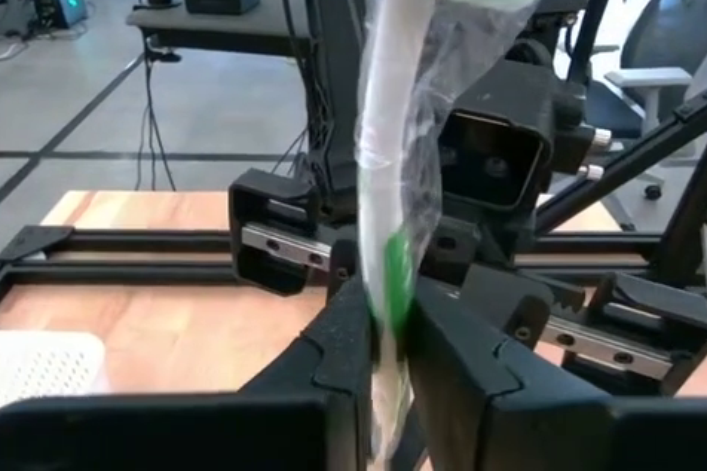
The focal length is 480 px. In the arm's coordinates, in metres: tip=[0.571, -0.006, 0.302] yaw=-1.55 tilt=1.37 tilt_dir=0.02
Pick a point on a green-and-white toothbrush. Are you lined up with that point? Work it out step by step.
Green-and-white toothbrush: pixel (385, 159)
Spot straight below the gripper: (385, 292)
Gap right in the picture ≈ -0.002 m
Gap up in the picture ≈ -0.007 m (as if seen from straight overhead; perspective puts the point's pixel above the landing spot)
Picture right, in the arm's axes = (cos(yaw), sin(yaw)) = (cos(-1.55), sin(-1.55)) = (0.021, -1.000)
Picture up, in the arm's axes = (-sin(yaw), cos(yaw)) = (1.000, 0.021)
Move = gap right × picture right + gap up × picture up = -0.002 × (0.021, -1.000) + (-0.007) × (1.000, 0.021) = (-0.007, 0.002) m
New position = tip + move = (0.571, -0.006) + (-0.007, 0.002) = (0.564, -0.004) m
Length of the move = √((-0.007)² + 0.002²) = 0.007 m
Lined up (within 0.02 m)? 0.007 < 0.02, so yes
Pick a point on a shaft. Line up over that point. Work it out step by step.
Shaft: pixel (385, 277)
Spot straight below the gripper: (385, 292)
Gap right in the picture ≈ -0.002 m
Gap up in the picture ≈ -0.012 m (as if seen from straight overhead; perspective puts the point's pixel above the landing spot)
Picture right, in the arm's axes = (cos(yaw), sin(yaw)) = (cos(-1.55), sin(-1.55)) = (0.021, -1.000)
Picture up, in the arm's axes = (-sin(yaw), cos(yaw)) = (1.000, 0.021)
Move = gap right × picture right + gap up × picture up = -0.002 × (0.021, -1.000) + (-0.012) × (1.000, 0.021) = (-0.012, 0.002) m
New position = tip + move = (0.571, -0.006) + (-0.012, 0.002) = (0.559, -0.004) m
Length of the move = √((-0.012)² + 0.002²) = 0.012 m
Already lined up (within 0.02 m)? 0.012 < 0.02, so yes
